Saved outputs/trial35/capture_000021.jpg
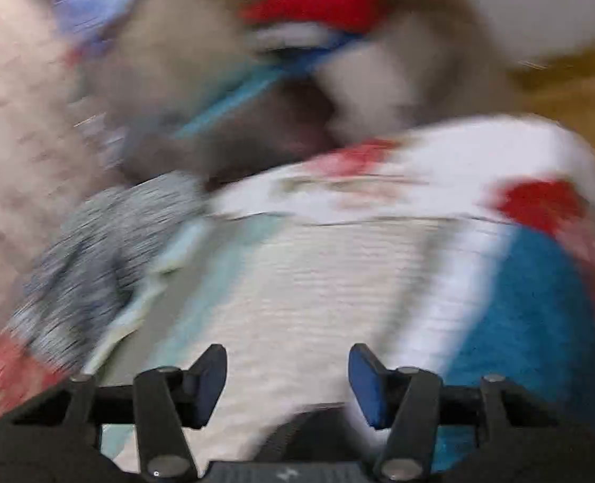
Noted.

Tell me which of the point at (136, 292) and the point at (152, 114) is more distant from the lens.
point at (152, 114)
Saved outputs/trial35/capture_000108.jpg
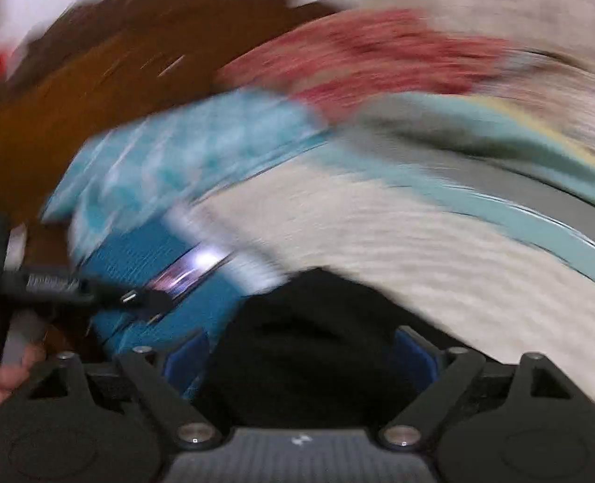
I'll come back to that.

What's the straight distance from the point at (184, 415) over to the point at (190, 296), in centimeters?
37.3
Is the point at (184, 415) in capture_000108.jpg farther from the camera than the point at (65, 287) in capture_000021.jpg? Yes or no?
no
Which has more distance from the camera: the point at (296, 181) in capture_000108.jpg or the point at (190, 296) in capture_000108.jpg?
point at (296, 181) in capture_000108.jpg
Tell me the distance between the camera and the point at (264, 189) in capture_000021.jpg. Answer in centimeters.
66.5
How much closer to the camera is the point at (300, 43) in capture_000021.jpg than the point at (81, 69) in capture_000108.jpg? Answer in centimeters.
17.1
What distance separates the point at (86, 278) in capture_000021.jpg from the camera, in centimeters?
75.3
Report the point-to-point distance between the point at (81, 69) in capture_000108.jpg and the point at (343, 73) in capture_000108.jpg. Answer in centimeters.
69.9
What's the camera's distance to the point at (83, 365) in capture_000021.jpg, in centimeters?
68.3
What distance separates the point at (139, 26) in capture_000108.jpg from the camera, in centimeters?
75.0
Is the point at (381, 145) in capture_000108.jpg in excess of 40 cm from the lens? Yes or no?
yes
